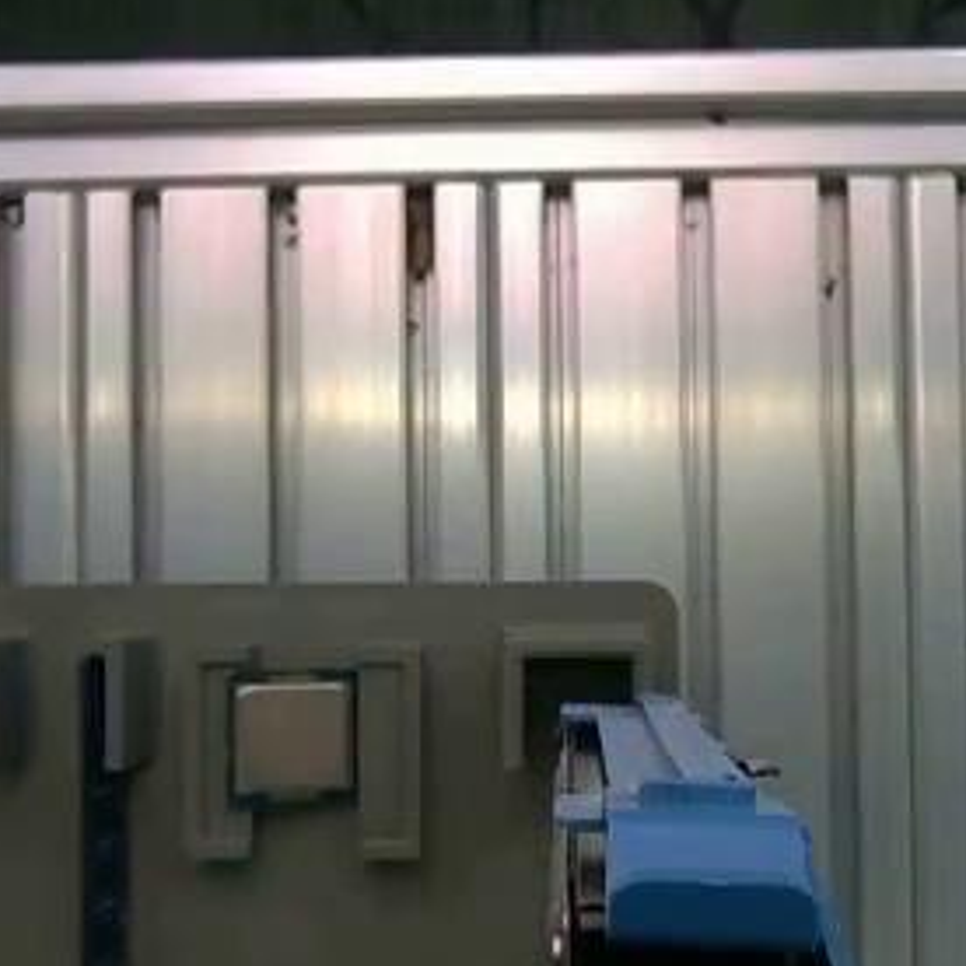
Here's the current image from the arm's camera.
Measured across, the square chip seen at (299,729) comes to 32 mm.
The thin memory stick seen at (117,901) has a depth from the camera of 385 mm.
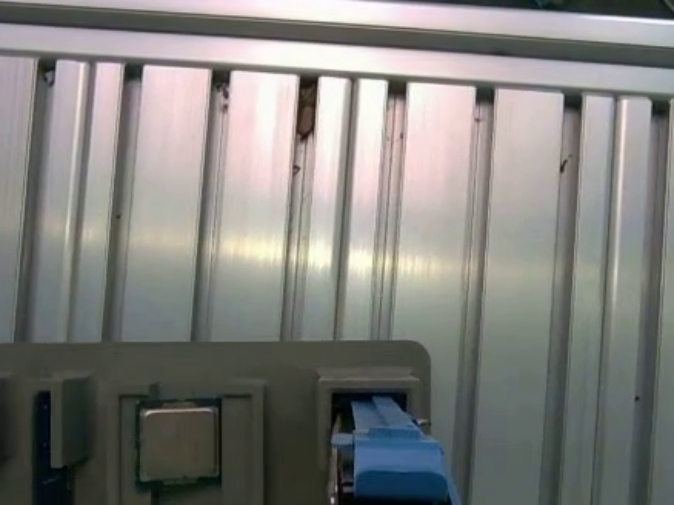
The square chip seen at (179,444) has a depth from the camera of 250 mm.
